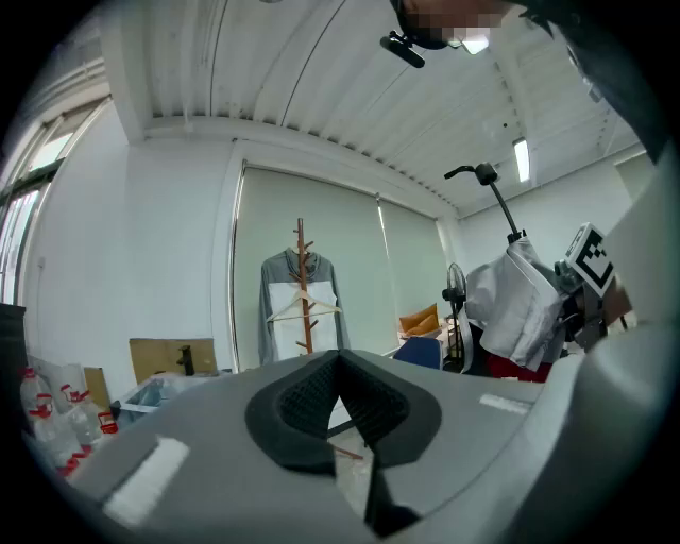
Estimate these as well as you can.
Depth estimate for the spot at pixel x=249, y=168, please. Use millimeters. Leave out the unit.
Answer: 1344
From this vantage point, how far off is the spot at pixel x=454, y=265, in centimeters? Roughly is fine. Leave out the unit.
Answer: 183
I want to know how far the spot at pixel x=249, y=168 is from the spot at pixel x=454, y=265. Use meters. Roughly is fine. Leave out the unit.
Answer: 2.64
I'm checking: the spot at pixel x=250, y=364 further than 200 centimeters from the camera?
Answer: no
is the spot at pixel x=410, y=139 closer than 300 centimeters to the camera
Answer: yes
